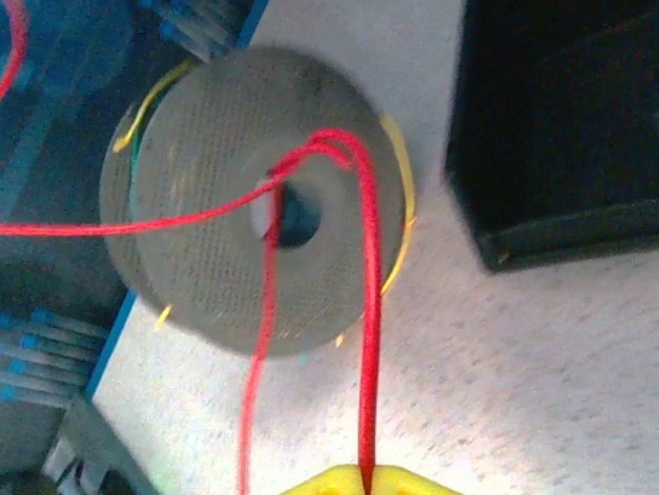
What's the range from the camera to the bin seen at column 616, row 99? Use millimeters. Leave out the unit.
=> 332
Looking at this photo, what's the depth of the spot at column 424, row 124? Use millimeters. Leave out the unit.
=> 463
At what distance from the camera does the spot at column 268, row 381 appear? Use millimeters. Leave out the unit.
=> 483
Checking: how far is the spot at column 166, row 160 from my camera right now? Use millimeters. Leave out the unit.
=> 317
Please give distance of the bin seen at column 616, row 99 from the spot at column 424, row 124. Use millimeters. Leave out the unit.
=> 162
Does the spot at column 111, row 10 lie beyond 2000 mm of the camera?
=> No
